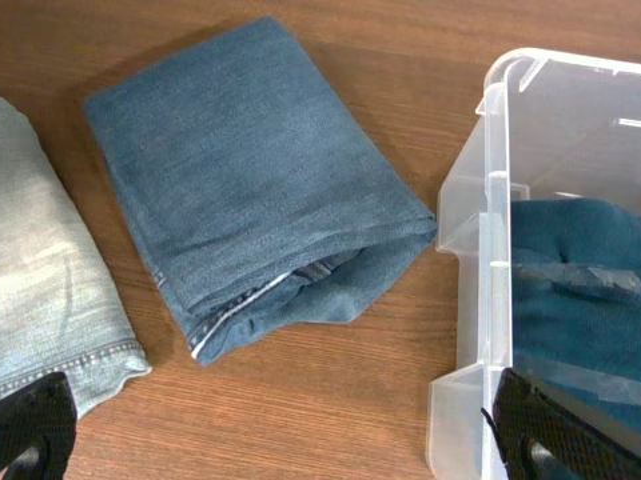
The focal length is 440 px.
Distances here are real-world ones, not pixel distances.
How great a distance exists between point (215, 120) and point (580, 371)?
0.30 m

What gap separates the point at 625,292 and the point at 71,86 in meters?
0.47

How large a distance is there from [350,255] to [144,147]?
17.6 centimetres

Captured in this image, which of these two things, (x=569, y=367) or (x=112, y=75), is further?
(x=112, y=75)

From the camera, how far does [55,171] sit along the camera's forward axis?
0.36 meters

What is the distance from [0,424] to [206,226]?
0.24 m

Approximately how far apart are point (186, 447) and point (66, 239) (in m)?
0.17

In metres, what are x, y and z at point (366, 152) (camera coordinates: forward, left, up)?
(0.352, -0.036, 0.070)

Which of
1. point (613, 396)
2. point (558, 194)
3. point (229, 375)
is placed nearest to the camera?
point (613, 396)

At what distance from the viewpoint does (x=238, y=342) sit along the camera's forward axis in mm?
312

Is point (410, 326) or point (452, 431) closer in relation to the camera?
point (452, 431)

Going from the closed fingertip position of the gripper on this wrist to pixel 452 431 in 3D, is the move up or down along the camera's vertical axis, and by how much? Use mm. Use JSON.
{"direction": "down", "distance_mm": 85}

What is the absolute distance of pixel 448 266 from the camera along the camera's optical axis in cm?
36.3

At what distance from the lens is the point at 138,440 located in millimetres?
299

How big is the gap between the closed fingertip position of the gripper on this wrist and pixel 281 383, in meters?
0.24

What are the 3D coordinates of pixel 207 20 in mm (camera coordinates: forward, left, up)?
(428, 114, 221)

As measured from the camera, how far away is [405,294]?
0.35 meters

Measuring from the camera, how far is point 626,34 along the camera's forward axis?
1.525 ft

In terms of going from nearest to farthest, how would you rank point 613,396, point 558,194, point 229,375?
point 613,396
point 229,375
point 558,194

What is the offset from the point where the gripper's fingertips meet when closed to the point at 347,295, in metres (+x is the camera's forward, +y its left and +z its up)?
(0.216, -0.027, -0.005)

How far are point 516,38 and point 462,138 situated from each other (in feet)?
0.45

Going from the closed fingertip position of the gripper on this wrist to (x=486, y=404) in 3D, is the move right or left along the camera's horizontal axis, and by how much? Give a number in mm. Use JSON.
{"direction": "right", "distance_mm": 83}

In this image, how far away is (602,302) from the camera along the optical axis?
27.7 cm

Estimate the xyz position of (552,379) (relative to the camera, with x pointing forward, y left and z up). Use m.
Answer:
(0.265, -0.136, -0.083)

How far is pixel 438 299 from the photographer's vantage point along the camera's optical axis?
0.35 metres

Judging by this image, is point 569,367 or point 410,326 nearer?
point 569,367

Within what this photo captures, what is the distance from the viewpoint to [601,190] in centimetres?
38.2
